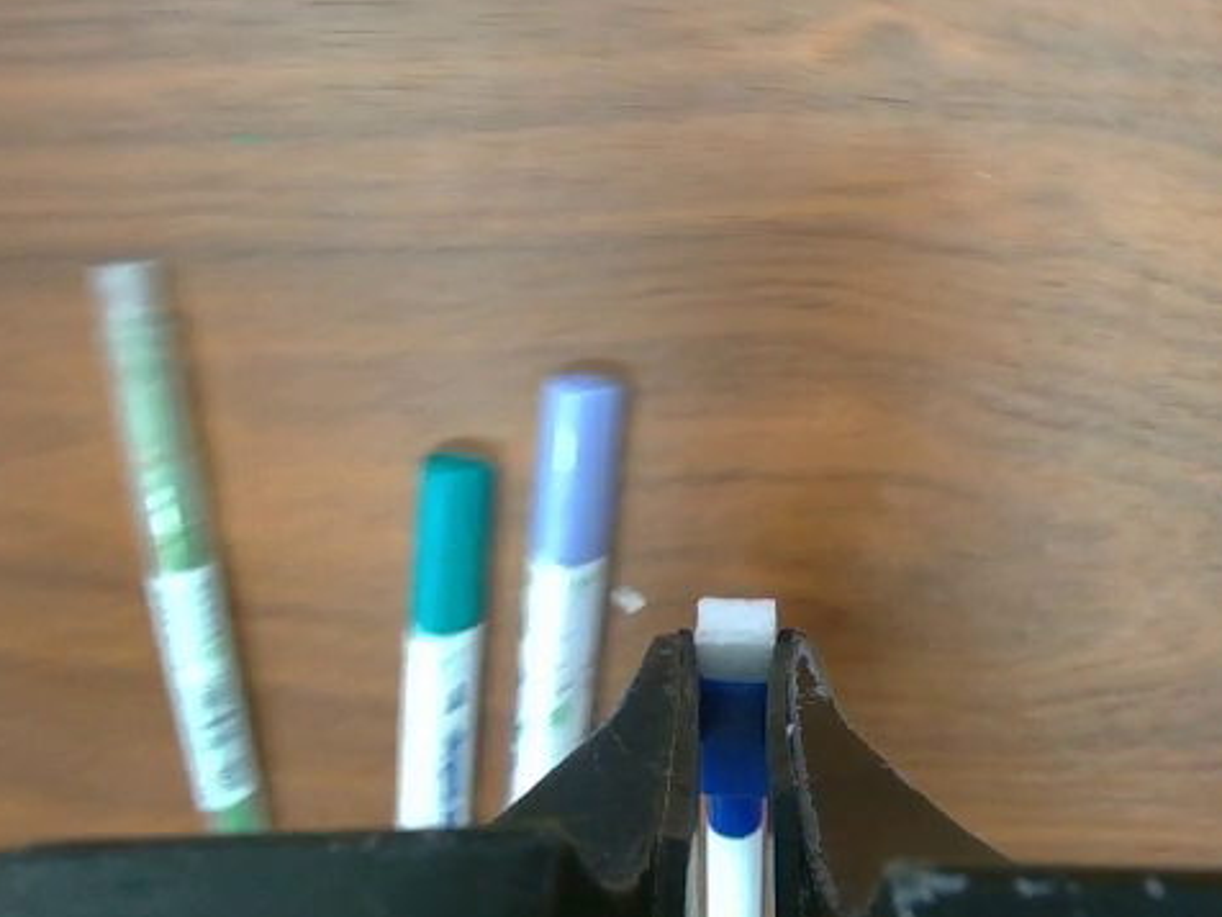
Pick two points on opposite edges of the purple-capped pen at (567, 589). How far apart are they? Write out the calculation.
Real span: about 1.3 cm
Edge pixels: (527, 586), (604, 593)
Span in pixels = sqrt((604 - 527)^2 + (593 - 586)^2) = 77 px
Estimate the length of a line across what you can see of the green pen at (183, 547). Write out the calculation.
Real span: about 1.1 cm
Edge pixels: (146, 554), (211, 542)
Span in pixels = sqrt((211 - 146)^2 + (554 - 542)^2) = 66 px
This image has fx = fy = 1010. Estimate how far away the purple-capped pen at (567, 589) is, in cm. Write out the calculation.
Depth = focal length * real span / span in pixels = 1010 * 1.3 / 77 = 17.1 cm
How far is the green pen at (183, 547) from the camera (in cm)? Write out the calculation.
Depth = focal length * real span / span in pixels = 1010 * 1.1 / 66 = 16.8 cm
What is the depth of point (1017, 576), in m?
0.173
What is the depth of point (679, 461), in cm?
17.2
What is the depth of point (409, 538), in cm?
18.2
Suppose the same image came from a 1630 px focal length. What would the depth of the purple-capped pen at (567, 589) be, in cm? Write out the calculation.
Depth = focal length * real span / span in pixels = 1630 * 1.3 / 77 = 27.5 cm
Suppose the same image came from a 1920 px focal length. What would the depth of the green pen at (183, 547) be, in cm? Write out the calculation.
Depth = focal length * real span / span in pixels = 1920 * 1.1 / 66 = 32.0 cm
